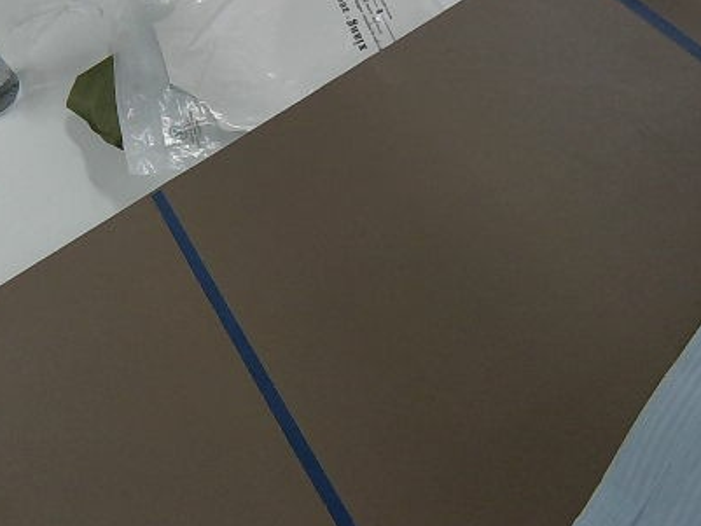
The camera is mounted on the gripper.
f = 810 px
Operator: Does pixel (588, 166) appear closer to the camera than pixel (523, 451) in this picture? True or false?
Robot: False.
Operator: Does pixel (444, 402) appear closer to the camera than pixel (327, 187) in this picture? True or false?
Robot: True.
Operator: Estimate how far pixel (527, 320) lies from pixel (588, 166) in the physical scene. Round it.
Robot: 13cm.
